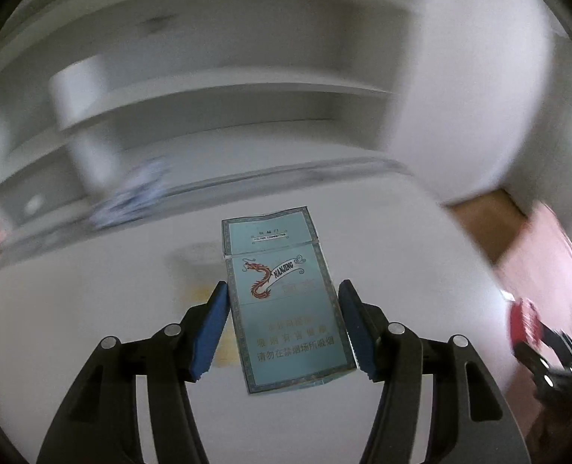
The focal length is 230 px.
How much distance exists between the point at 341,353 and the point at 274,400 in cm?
8.4

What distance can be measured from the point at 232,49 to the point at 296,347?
0.399 meters

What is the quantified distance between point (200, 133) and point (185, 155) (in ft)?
0.251

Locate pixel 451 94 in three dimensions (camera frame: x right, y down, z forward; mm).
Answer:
(616, -501, 564)

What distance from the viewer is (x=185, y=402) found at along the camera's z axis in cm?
4.5

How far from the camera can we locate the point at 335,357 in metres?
0.099

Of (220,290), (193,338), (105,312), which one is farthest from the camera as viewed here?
(105,312)

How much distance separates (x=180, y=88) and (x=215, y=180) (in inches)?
5.07

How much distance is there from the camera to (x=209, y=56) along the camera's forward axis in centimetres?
26.9

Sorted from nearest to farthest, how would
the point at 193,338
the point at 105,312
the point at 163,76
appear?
1. the point at 193,338
2. the point at 105,312
3. the point at 163,76

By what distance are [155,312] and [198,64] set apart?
0.354 m

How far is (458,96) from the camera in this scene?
57.7cm

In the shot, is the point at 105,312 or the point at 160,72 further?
the point at 160,72

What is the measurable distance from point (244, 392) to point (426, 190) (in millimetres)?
383

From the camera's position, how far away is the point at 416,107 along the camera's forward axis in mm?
568

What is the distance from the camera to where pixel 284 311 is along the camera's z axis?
0.113 m

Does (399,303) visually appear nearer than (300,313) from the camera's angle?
No

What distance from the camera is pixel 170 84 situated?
21.6 centimetres

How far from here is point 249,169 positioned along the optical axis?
0.306 m

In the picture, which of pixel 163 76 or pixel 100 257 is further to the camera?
pixel 163 76

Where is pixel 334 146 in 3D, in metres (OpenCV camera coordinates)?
(0.085, -0.150, 0.375)

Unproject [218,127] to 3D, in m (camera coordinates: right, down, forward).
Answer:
(-0.125, -0.193, 0.378)

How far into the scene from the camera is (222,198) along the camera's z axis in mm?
265
